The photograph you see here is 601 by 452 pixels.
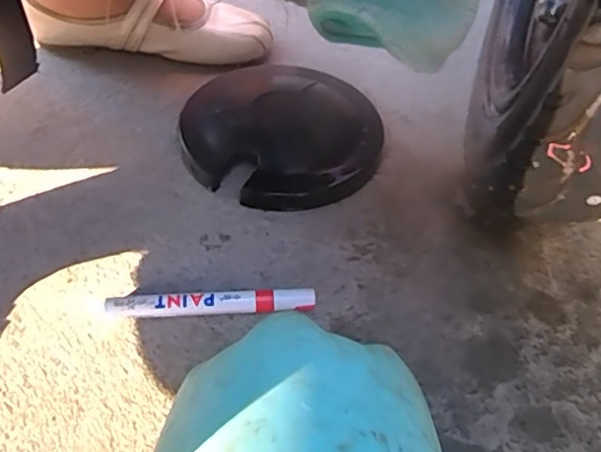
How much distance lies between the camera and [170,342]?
1.255 ft

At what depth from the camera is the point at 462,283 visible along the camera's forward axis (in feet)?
1.405

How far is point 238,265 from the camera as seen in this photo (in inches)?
16.87

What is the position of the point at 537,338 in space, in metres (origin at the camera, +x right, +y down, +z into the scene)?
(0.166, 0.078, 0.399)

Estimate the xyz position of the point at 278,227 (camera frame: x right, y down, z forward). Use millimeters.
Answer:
(-18, 1, 454)

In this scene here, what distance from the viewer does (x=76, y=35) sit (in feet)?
1.877

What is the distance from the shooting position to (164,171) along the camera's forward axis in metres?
0.491

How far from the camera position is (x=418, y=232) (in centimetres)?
45.7

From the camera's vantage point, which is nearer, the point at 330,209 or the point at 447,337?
the point at 447,337

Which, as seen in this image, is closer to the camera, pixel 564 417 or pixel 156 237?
pixel 564 417

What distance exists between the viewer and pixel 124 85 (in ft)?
1.878

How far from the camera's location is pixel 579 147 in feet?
0.850

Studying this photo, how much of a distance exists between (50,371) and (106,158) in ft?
0.673

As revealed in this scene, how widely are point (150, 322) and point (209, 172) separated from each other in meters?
0.142

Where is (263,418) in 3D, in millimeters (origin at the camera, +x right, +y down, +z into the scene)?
(-13, 68, 201)

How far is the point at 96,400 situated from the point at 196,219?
159 mm

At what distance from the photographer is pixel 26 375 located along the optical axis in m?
0.363

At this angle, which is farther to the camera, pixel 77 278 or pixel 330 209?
pixel 330 209

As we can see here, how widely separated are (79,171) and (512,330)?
0.371 m

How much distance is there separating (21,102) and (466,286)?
434 mm

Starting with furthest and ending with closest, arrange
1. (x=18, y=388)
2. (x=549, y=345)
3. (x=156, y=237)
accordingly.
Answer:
(x=156, y=237)
(x=549, y=345)
(x=18, y=388)

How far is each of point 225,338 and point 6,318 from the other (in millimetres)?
151

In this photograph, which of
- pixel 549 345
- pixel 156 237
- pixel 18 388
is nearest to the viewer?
pixel 18 388
